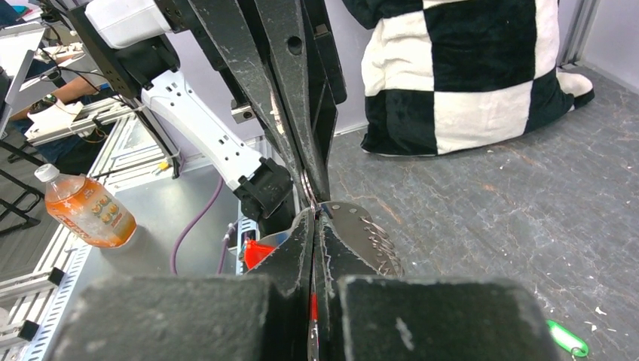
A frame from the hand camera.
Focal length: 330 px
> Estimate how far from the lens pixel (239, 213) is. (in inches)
~26.1 inches.
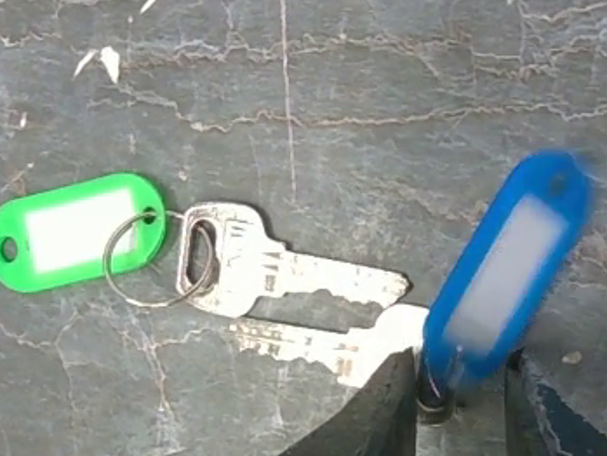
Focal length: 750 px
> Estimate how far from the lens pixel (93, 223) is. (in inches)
~7.2 inches.
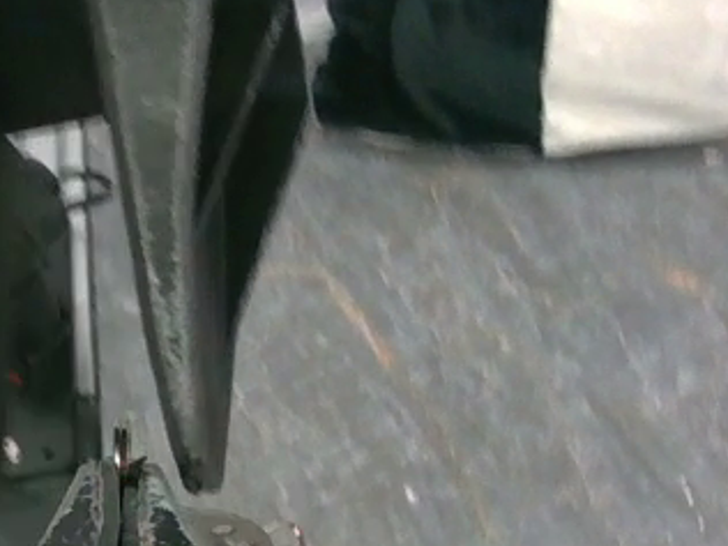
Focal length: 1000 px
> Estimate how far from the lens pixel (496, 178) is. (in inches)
~25.9 inches.
